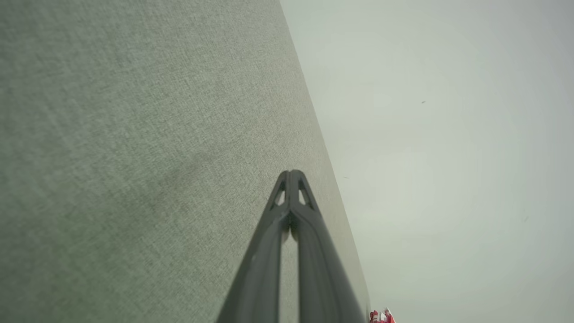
I want to know how far the spot at pixel column 43, row 32 is from the camera.
Answer:
79mm
